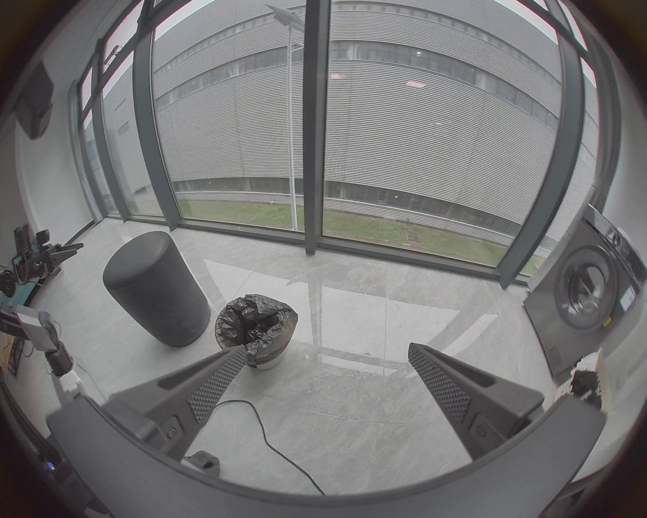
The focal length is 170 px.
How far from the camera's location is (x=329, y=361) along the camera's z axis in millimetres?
658

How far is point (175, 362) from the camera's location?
1.899 feet

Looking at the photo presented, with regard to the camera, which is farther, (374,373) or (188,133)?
(188,133)

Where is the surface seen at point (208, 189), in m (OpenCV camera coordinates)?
(-0.910, -0.563, 1.178)

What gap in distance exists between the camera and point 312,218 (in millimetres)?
999

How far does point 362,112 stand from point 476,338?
1.274m

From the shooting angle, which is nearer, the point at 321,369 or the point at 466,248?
the point at 321,369

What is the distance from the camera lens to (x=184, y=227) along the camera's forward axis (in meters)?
1.449

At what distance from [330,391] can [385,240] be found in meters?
0.911

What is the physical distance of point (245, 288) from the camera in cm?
92.9

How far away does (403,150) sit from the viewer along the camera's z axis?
74.0 centimetres

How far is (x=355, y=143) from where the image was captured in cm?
77.7

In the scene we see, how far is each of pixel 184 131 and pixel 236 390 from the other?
1634mm

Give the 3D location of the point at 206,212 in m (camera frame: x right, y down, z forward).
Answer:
(-1.031, -0.424, 1.342)

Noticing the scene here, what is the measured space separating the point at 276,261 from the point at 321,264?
288 millimetres

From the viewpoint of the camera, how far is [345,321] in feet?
2.613

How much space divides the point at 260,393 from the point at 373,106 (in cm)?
132.2

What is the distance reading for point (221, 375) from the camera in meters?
0.061

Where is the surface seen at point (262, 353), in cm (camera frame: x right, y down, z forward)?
(-17.4, 26.7, 45.5)

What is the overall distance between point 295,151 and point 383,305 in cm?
96.7

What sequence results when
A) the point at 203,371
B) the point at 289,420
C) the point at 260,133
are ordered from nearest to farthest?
the point at 203,371 → the point at 289,420 → the point at 260,133

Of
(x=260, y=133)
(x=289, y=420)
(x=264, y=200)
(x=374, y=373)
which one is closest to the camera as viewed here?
(x=289, y=420)

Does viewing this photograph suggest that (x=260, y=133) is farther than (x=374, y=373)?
Yes
